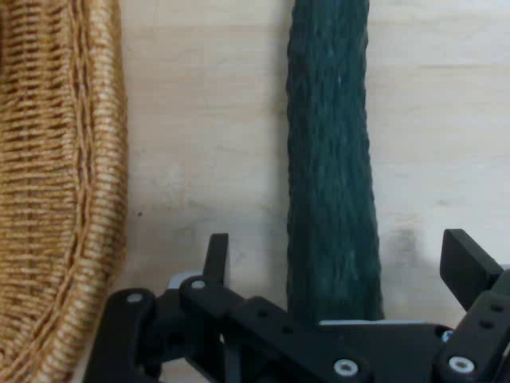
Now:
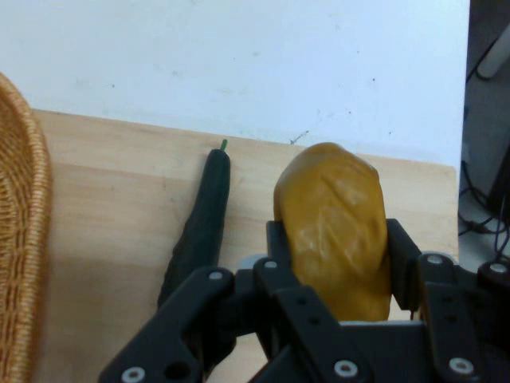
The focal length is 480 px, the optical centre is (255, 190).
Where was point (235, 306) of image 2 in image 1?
moved
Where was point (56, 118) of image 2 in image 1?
out of view
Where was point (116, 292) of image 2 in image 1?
[226, 64]
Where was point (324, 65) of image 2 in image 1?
out of view
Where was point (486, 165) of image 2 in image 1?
out of view
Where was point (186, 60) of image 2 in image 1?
out of view
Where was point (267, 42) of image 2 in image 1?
out of view
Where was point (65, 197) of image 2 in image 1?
out of view
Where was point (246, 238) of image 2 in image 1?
out of view
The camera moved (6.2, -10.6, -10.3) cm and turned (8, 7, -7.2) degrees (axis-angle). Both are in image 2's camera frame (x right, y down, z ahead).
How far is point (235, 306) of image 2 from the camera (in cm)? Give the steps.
Match in image 1: it moved, so can't triangulate
Depth by eye ~ 14.1 cm
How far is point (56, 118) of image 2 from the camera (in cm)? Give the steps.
Match in image 1: out of view, so can't triangulate
Depth by eye ~ 40.1 cm
